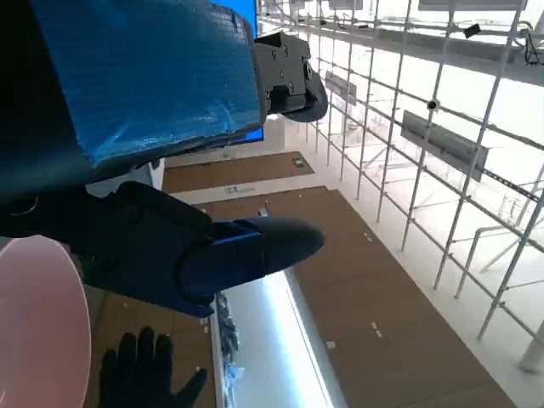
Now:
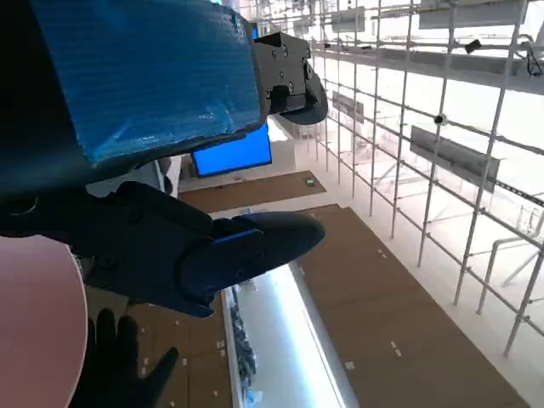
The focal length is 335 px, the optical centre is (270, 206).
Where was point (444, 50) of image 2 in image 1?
[443, 34]
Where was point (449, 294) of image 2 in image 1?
[430, 279]
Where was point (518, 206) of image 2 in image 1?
[501, 196]
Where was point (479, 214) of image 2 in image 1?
[465, 202]
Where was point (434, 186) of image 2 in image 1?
[422, 172]
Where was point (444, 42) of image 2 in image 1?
[443, 25]
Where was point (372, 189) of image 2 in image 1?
[361, 173]
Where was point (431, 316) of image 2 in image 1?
[412, 299]
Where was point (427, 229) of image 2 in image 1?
[412, 214]
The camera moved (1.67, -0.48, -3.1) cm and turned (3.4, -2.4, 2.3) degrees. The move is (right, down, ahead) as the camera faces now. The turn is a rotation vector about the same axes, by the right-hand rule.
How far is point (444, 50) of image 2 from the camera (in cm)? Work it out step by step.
Match in image 1: (443, 34)
Lens distortion: small
Corrected for the turn = (443, 34) rotated by (-3.4, 2.4, -2.3) degrees = (449, 48)
Disparity in x = 449 - 444 = 5 px, too small to triangulate
Depth by eye ≈ 274.3 cm
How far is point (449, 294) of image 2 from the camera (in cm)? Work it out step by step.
Match in image 1: (430, 279)
Lens distortion: small
Corrected for the turn = (430, 279) rotated by (-3.4, 2.4, -2.3) degrees = (453, 295)
Disparity in x = 453 - 449 = 4 px, too small to triangulate
Depth by eye ≈ 284.9 cm
